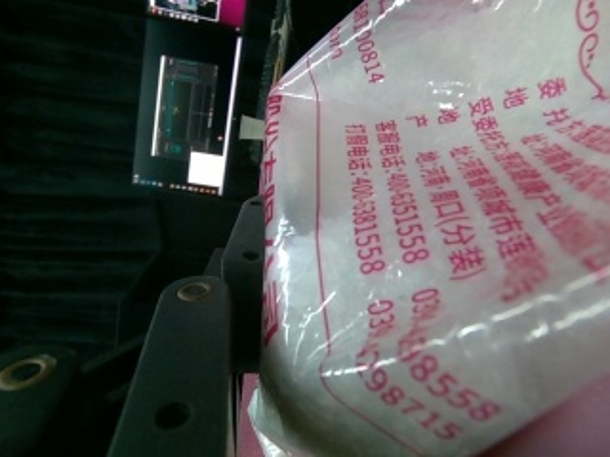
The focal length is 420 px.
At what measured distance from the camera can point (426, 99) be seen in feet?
0.412

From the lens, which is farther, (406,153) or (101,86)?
(101,86)

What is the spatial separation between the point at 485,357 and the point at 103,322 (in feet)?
8.655

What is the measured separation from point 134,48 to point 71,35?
303 millimetres

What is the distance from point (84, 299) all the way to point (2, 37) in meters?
1.393

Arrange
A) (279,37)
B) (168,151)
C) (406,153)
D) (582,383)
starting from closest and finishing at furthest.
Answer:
(582,383) → (406,153) → (279,37) → (168,151)

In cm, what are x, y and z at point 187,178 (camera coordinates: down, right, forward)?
(-24.0, -55.6, 198.1)

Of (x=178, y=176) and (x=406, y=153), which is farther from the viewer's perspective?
(x=178, y=176)

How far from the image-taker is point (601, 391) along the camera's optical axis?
0.199 ft

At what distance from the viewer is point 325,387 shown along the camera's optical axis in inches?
2.76

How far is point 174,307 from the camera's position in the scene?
0.247 feet

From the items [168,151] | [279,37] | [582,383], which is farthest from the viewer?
[168,151]

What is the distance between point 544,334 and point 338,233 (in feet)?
0.138

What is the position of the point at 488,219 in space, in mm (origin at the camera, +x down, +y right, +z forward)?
(-2, 36, 80)

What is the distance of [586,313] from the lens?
61mm

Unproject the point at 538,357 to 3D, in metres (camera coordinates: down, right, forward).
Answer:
(0.020, 0.036, 0.062)

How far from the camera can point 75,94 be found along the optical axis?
2.136 metres

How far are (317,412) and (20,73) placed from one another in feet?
8.520

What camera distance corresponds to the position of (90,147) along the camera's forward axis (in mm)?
2195

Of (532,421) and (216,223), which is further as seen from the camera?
(216,223)

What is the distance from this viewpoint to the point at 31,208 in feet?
7.279

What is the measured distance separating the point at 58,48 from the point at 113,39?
273 millimetres

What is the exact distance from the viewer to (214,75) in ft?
6.235
